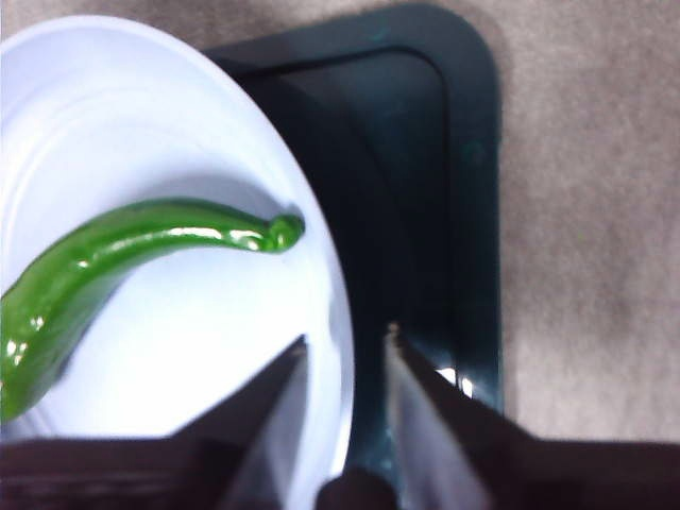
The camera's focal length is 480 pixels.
<question>Sideways bump of the pepper at column 128, row 260 with the gripper: leading edge is right or left, camera view?</question>
<answer>left</answer>
<question>Is 'go right' good advice for getting the gripper to the pepper at column 128, row 260, judging by the camera view?</question>
<answer>no</answer>
